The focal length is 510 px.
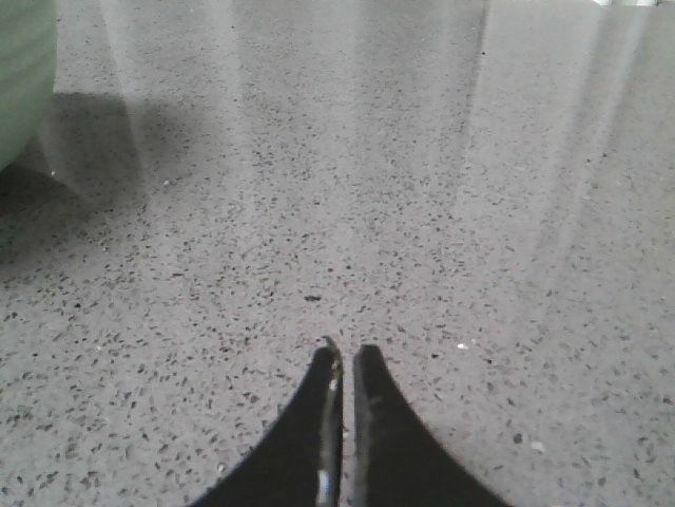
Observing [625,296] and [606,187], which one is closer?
[625,296]

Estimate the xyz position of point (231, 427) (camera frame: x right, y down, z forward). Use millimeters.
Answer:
(-32, 53, 149)

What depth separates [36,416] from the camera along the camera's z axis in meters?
0.150

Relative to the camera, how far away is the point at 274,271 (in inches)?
8.01

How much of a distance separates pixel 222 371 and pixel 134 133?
7.46 inches

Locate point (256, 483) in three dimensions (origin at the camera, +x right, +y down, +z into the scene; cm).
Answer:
(-1.1, 3.1, 6.8)

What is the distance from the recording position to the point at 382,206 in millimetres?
242

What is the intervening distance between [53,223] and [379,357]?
7.23 inches

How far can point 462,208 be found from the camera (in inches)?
9.51

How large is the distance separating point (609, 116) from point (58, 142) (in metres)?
0.330

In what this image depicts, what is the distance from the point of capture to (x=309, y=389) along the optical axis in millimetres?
93

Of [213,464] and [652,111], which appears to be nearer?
[213,464]

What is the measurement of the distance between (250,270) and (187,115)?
0.160 metres

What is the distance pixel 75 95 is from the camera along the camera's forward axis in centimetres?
34.4

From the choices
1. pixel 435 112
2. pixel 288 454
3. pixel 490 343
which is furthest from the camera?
pixel 435 112

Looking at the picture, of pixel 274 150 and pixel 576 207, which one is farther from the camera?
pixel 274 150

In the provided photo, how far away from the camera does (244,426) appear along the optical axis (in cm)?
14.9

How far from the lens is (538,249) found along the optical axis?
0.217m

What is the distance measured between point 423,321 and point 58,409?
11.8cm

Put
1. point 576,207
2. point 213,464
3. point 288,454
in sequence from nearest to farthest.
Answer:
1. point 288,454
2. point 213,464
3. point 576,207

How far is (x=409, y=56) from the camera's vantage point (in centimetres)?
42.3

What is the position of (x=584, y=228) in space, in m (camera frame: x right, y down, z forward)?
(0.108, -0.006, 0.230)

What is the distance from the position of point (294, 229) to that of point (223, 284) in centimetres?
4.4
